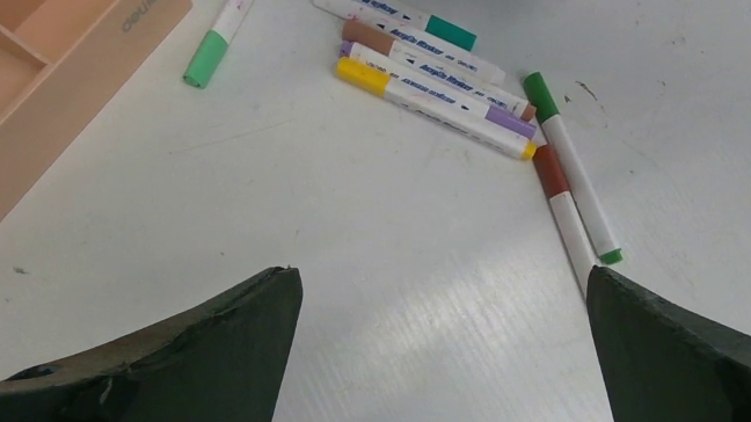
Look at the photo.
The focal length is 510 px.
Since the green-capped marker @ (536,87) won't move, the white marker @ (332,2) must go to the right in the image to meet it.
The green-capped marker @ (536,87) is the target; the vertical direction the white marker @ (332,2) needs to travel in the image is down.
